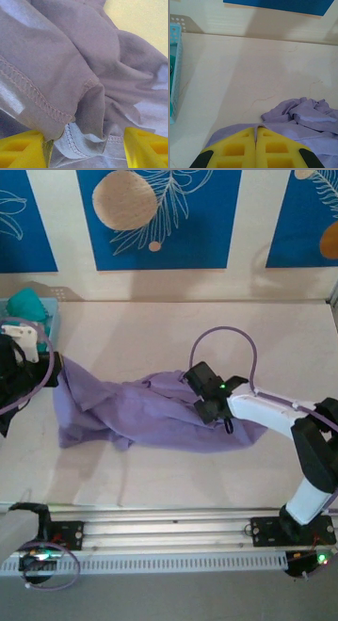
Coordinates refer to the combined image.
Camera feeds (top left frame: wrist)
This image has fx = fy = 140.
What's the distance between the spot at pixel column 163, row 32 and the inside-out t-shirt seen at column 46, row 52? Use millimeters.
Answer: 149 millimeters
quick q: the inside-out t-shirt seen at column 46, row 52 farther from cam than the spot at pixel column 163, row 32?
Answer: no
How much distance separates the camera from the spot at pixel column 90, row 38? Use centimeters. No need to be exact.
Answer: 11 centimeters
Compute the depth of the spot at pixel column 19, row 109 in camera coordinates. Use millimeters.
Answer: 75 millimeters
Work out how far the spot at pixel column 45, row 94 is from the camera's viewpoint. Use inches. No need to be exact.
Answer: 3 inches
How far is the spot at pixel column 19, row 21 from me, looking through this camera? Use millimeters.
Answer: 80 millimeters
